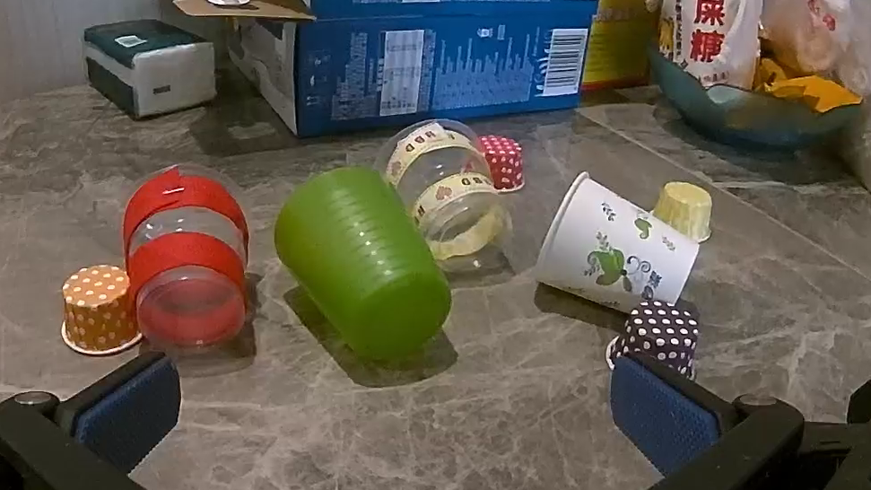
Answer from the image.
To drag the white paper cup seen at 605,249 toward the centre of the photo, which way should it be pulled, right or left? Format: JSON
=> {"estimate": "left"}
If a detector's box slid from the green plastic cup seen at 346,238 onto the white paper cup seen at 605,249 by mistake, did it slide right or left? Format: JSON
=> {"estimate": "right"}
